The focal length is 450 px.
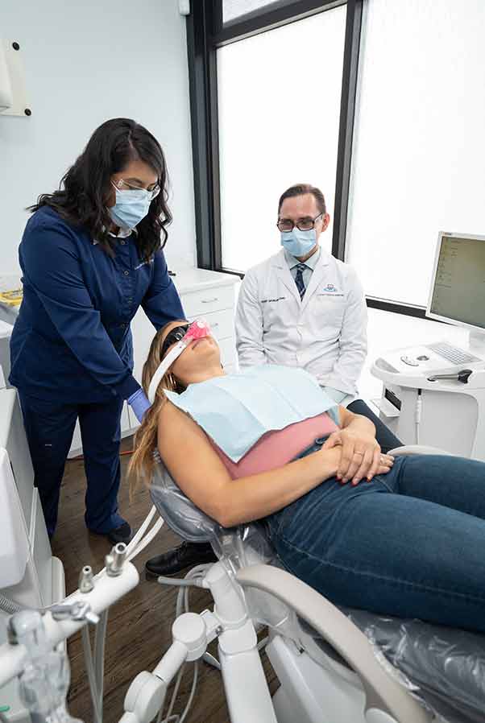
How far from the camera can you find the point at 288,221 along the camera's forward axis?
5.30 feet

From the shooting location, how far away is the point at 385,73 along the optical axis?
2.17 metres

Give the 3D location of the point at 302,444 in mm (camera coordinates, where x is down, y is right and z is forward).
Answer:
(194, 141, 1053)

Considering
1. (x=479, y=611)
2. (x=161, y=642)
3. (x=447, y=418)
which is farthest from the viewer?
(x=447, y=418)

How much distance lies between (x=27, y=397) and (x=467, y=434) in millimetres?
1564

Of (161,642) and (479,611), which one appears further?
(161,642)

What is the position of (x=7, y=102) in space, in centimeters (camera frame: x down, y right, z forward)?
(-117, -106, 202)

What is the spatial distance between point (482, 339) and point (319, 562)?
1305mm

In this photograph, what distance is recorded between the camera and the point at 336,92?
2.37 meters

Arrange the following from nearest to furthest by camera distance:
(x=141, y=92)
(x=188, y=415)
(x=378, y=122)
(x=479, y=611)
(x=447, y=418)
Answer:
1. (x=479, y=611)
2. (x=188, y=415)
3. (x=447, y=418)
4. (x=378, y=122)
5. (x=141, y=92)

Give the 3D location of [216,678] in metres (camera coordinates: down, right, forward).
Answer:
(0.89, -0.07, 1.26)

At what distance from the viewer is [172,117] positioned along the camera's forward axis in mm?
2867

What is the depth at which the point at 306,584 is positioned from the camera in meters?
0.78

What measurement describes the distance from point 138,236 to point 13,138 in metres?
1.32

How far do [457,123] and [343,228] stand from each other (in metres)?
0.72

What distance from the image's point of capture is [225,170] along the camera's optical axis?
3.19m

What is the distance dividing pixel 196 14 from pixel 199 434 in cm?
289

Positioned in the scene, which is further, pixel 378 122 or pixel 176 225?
pixel 176 225

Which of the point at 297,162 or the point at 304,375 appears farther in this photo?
the point at 297,162

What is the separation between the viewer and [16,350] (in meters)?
1.41

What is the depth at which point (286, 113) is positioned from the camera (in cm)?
267

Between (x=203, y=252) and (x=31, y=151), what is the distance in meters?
1.30

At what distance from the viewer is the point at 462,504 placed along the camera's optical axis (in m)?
0.95
